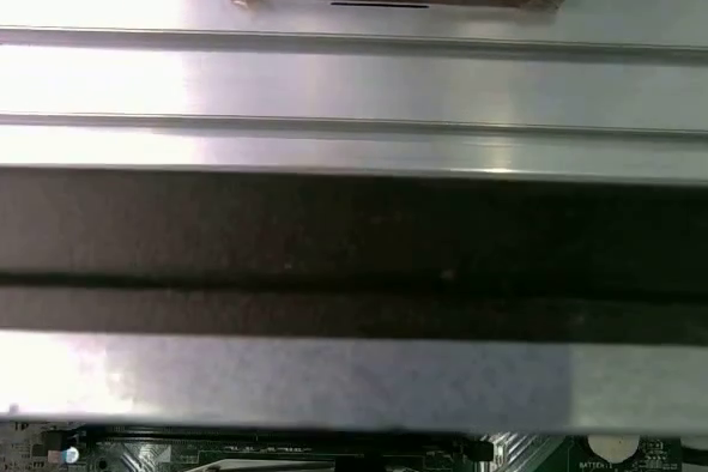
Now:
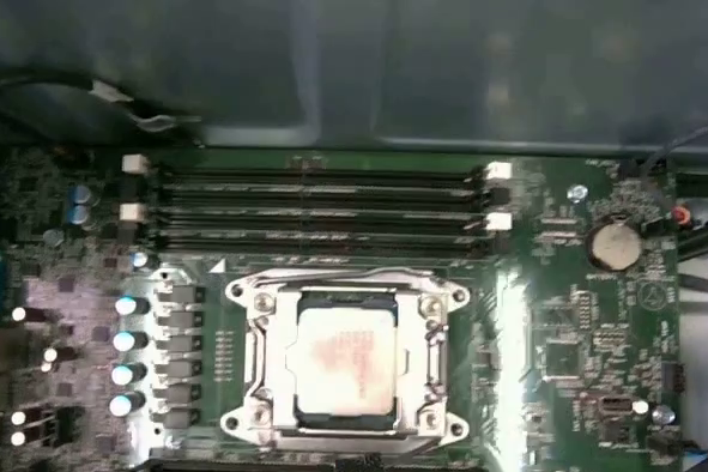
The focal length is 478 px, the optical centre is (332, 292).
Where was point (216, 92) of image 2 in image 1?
hidden
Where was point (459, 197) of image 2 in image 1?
hidden
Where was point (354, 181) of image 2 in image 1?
hidden
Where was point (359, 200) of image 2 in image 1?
hidden
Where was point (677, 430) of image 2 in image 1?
out of view
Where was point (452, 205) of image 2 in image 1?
hidden
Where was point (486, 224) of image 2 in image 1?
hidden
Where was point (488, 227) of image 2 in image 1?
hidden
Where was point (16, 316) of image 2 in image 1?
out of view
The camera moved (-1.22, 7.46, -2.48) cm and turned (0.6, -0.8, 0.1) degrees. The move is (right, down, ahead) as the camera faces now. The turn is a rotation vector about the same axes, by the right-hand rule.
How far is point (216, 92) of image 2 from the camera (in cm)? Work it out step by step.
Match in image 1: hidden, so can't triangulate
Estimated depth ≈ 16.7 cm
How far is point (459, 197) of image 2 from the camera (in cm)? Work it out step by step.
Match in image 1: hidden, so can't triangulate
Estimated depth ≈ 20.2 cm
